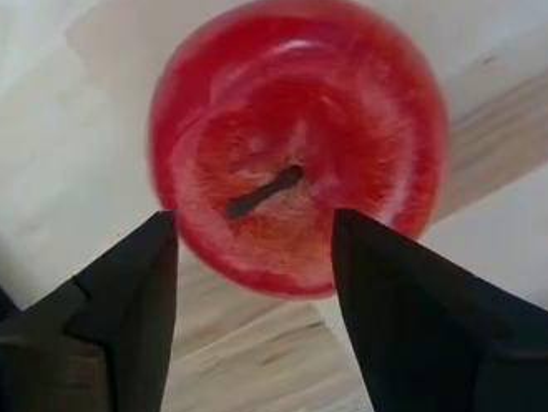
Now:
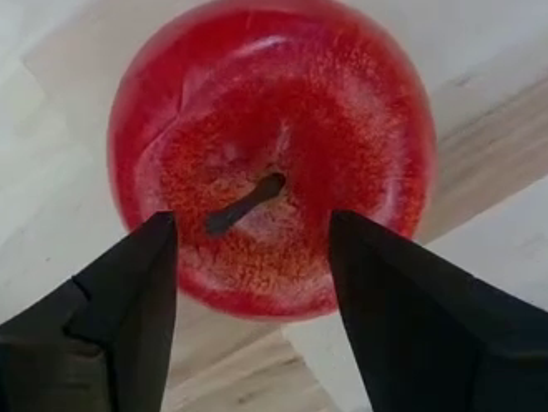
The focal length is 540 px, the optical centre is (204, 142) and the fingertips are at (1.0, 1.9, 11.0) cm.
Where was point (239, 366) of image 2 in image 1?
[267, 328]
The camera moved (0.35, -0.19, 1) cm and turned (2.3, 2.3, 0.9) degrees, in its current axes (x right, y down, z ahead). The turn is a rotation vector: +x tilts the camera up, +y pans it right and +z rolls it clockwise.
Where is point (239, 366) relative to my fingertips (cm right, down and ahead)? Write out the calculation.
In image 1: (267, 328)
Lens distortion: small
Without the rotation = (267, 328) rotated by (-2.3, -2.3, -0.9) degrees = (249, 351)
Parallax in y = 351 - 366 = -15 px
Pixels from centre = 351 - 142 = 209 px
Depth = (focal length × move down - pixels from centre × move ahead) / parallax = (540 × (-0.19) - 209 × 1) / (-15) = (-102.6 - 209) / (-15) = -311.6 / (-15) = 20.8 cm
Right of the camera = (x - centre x) × depth / focal length = (239 - 204) × 20.8 / 540 = 1.3 cm
Down from the camera = (y - centre y) × depth / focal length = (366 - 142) × 20.8 / 540 = 8.6 cm
Offset = (right, down, depth) - fingertips = (1.3, 8.6, 20.8) - (1.0, 1.9, 11.0) = (0.3, 6.7, 9.8) cm
Between the fingers? no
